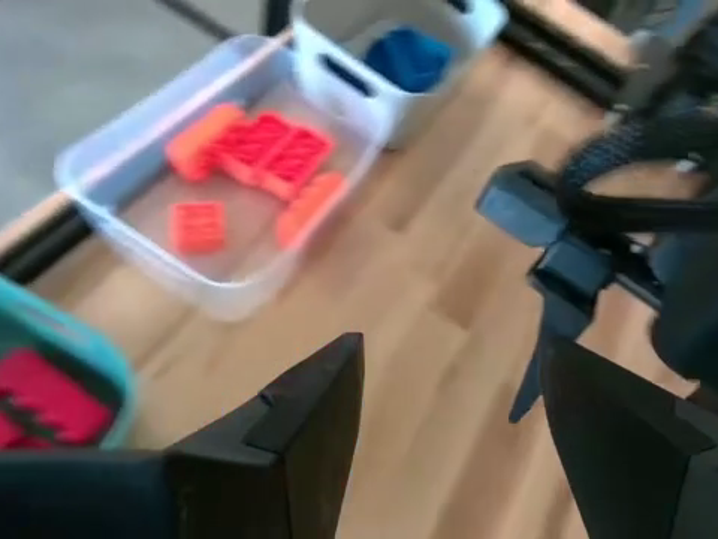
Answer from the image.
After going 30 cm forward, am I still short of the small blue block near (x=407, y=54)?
yes

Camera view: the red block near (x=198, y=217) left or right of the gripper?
left

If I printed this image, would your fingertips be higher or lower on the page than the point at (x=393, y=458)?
higher

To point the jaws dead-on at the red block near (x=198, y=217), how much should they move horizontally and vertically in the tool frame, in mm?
left by 172 mm, then down by 27 mm

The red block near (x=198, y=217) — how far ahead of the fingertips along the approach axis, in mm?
252 mm

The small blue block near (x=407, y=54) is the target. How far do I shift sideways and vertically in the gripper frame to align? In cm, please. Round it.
left by 2 cm, then up by 10 cm

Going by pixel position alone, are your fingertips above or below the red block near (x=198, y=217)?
below

